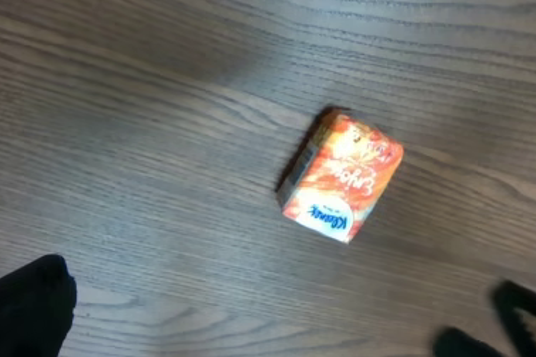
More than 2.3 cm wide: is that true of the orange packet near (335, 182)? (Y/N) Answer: Y
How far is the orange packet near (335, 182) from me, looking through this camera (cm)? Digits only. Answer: 28.6
